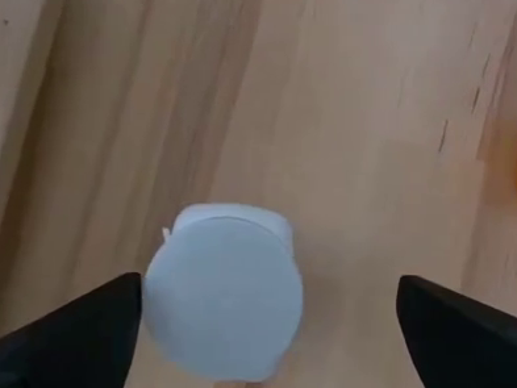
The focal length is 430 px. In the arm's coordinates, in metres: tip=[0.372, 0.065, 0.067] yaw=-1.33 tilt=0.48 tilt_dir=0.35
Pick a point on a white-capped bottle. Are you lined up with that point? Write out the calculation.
White-capped bottle: at (225, 309)
Going straight down, the gripper lands at: (279, 297)
Gap right in the image: about -0.013 m
Gap up in the image: about -0.002 m
Image right, in the arm's axes = (cos(yaw), sin(yaw)) = (cos(-1.33), sin(-1.33)) = (0.238, -0.971)
Image up, in the arm's axes = (-sin(yaw), cos(yaw)) = (0.971, 0.238)
Move = gap right * image right + gap up * image up = -0.013 * (0.238, -0.971) + (-0.002) * (0.971, 0.238) = (-0.005, 0.012) m
New position = tip + move = (0.372, 0.065) + (-0.005, 0.012) = (0.367, 0.077) m
Distance to move = sqrt((-0.005)^2 + 0.012^2) = 0.013 m
Lined up (within 0.02 m)? 0.013 < 0.02, so yes
